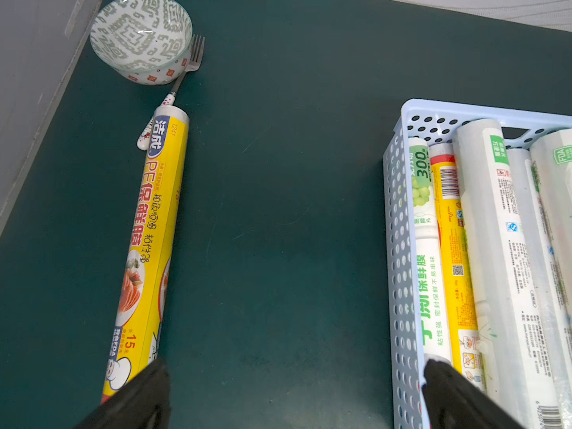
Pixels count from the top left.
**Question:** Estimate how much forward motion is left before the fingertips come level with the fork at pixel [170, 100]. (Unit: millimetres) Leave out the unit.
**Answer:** 318

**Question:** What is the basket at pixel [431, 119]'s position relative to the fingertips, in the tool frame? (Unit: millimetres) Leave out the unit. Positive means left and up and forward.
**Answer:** -149, +55, +258

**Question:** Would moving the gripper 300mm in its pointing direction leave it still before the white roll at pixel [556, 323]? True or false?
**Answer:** false

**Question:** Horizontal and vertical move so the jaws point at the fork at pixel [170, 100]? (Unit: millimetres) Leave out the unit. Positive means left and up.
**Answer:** +173, +71

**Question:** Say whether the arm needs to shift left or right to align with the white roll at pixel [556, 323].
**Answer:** right

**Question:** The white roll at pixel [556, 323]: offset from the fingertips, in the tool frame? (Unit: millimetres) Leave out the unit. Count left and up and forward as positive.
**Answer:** -254, -111, +130

